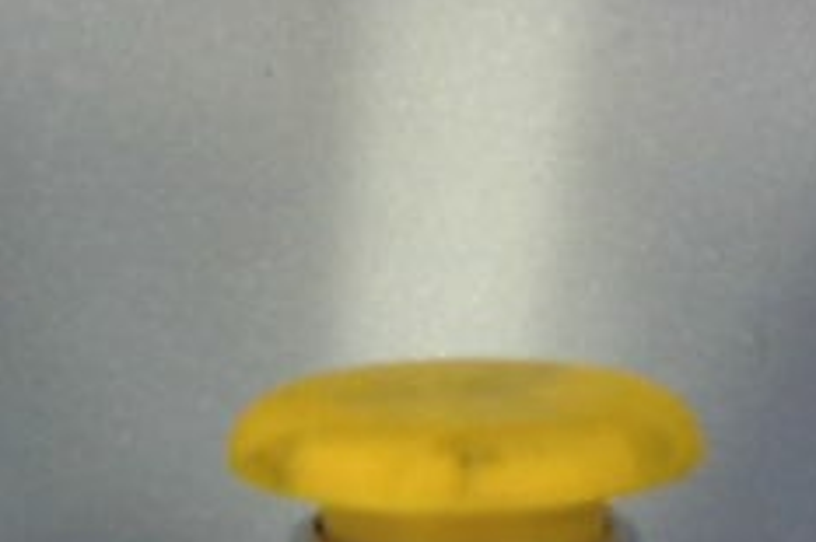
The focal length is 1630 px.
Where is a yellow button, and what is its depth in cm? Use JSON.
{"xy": [446, 470], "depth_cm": 13.5}
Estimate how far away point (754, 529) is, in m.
0.195
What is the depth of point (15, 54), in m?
0.183
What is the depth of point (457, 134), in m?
0.186
